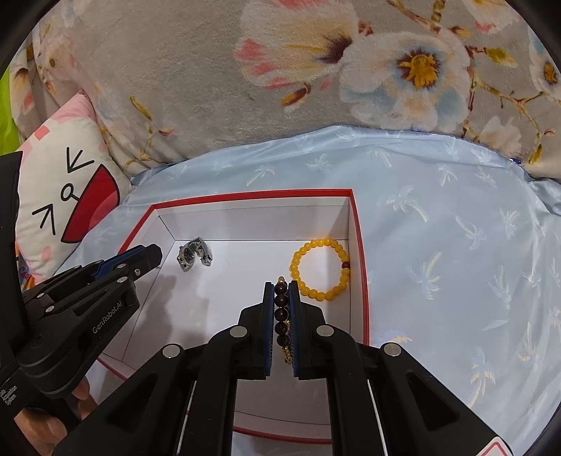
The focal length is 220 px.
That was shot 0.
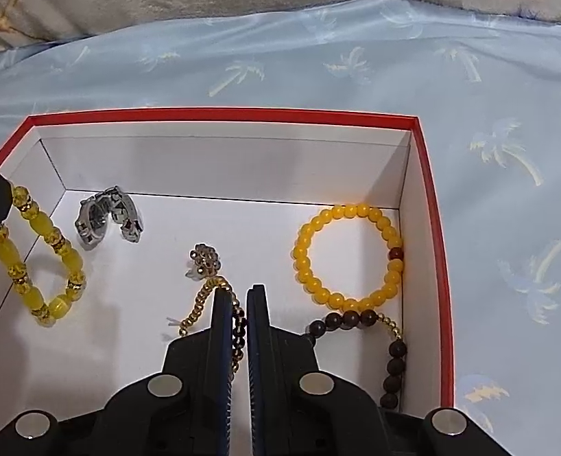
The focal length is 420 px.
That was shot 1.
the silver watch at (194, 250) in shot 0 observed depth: 24.6 cm
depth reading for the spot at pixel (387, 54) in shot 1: 30.3 cm
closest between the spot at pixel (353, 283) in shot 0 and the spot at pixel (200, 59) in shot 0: the spot at pixel (353, 283) in shot 0
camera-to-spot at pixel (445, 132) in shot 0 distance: 27.0 cm
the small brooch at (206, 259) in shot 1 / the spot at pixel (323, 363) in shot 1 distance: 8.1 cm
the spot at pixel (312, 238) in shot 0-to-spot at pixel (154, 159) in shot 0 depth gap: 19.9 cm
